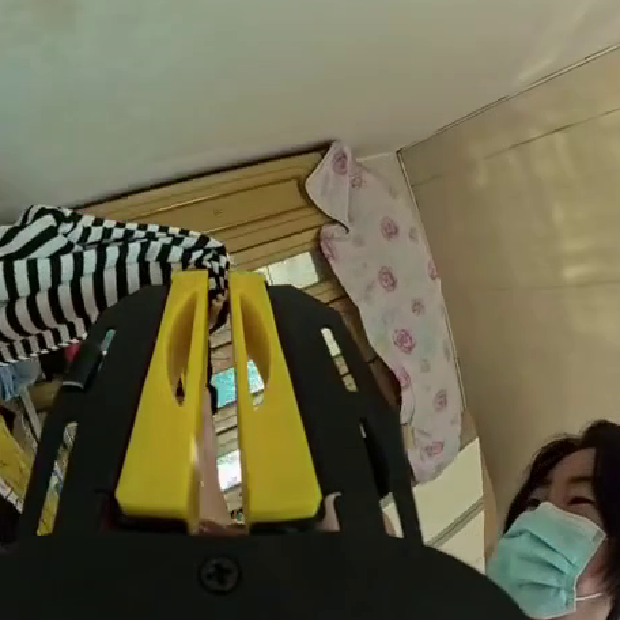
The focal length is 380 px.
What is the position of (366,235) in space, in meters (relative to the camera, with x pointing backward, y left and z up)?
(-1.980, -0.301, 0.378)

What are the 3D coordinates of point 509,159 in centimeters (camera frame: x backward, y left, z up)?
(-220.9, -131.1, 90.8)

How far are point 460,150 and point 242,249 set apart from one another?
179.8cm

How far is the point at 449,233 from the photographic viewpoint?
2.822 meters

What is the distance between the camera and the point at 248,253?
166.7 cm

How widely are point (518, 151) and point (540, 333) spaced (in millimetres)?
1183

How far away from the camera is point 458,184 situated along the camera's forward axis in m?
2.589

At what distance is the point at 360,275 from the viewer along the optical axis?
6.303 ft

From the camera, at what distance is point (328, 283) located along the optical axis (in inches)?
75.18

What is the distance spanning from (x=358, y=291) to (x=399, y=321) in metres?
0.296

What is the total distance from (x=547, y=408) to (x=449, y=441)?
0.962 meters

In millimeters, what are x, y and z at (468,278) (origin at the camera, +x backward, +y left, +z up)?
(-2814, -1203, 223)

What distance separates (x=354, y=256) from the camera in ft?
6.282

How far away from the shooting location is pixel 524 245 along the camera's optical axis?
235.4cm

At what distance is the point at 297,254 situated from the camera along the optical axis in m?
1.804

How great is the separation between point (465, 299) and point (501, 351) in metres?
0.471

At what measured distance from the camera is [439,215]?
283.1cm
